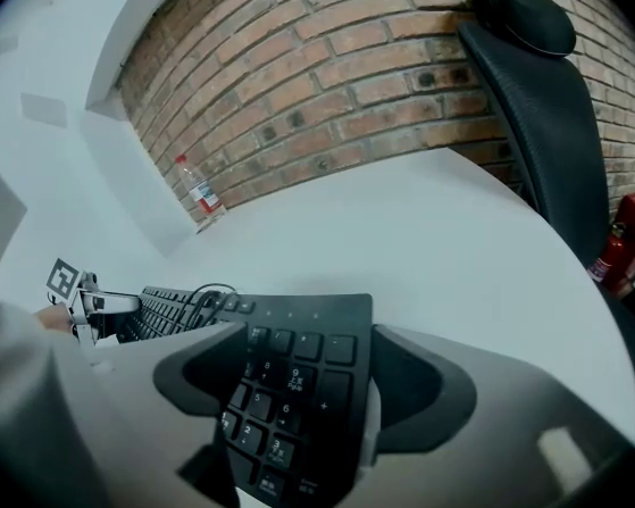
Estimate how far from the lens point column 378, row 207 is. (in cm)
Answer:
Its depth is about 21.1 centimeters.
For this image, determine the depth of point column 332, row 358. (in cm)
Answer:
I'd say 9.3 centimeters.
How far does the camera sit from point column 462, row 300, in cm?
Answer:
Depth: 9.6 centimeters.
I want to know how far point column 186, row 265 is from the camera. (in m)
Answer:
About 0.329 meters from the camera.
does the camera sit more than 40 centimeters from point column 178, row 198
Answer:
yes
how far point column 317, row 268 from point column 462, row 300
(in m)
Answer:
Estimated: 0.126 meters.
